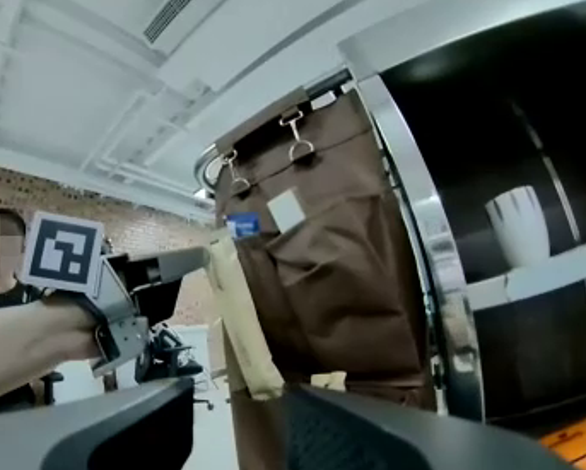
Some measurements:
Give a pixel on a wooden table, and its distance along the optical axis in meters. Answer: The camera can't see the wooden table from here.
